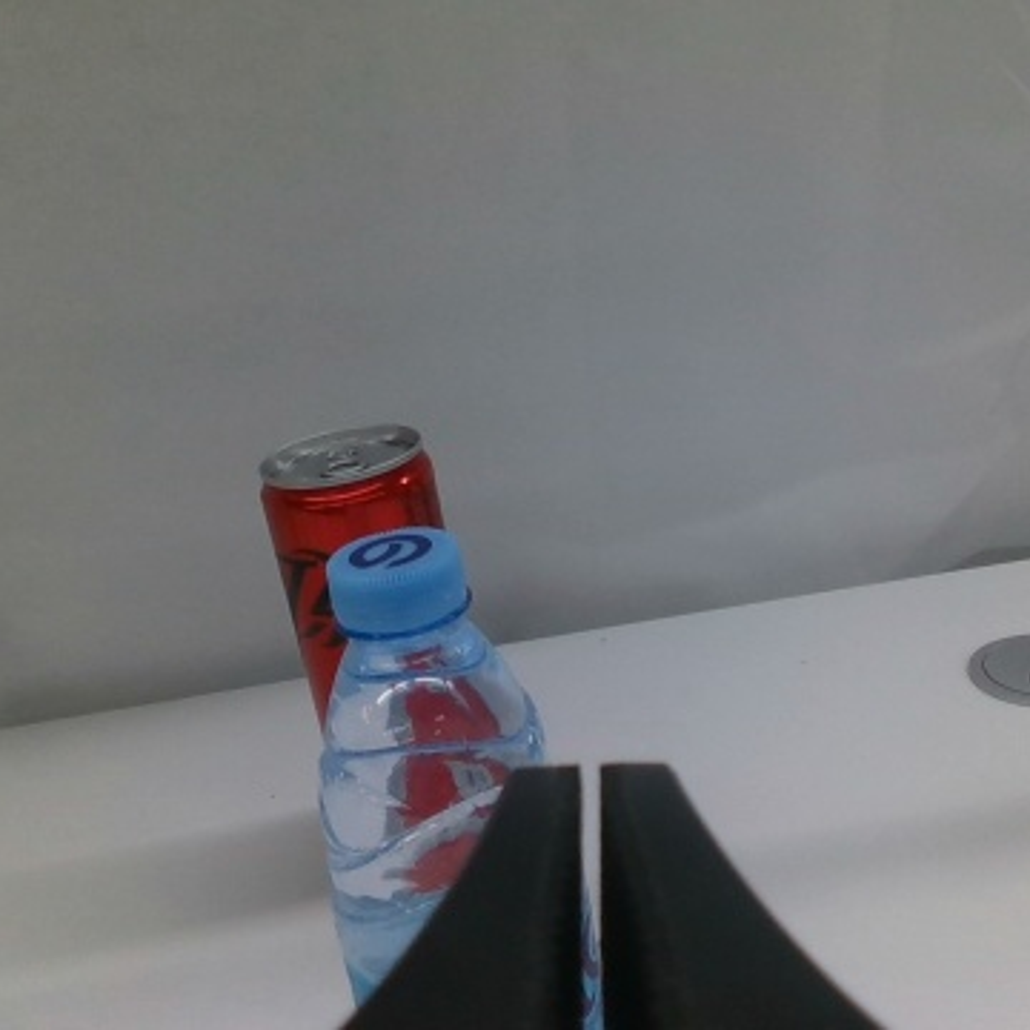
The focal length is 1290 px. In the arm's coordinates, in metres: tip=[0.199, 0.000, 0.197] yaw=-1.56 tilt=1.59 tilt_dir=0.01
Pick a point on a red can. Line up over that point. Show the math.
Red can: pixel (350, 482)
Spot straight below the gripper: below the image
Error right in the image ≈ -0.074 m
Error up in the image ≈ 0.286 m
Image right, in the arm's axes = (cos(yaw), sin(yaw)) = (cos(-1.56), sin(-1.56)) = (0.011, -1.000)
Image up, in the arm's axes = (-sin(yaw), cos(yaw)) = (1.000, 0.011)
Move = error right × image right + error up × image up = -0.074 × (0.011, -1.000) + 0.286 × (1.000, 0.011) = (0.285, 0.077) m
Goal = tip + move = (0.199, 0.000) + (0.285, 0.077) = (0.484, 0.077) m
Distance to move = √(0.285² + 0.077²) = 0.295 m
Lined up to begin with (within 0.02 m)? 0.295 ≥ 0.02, so no
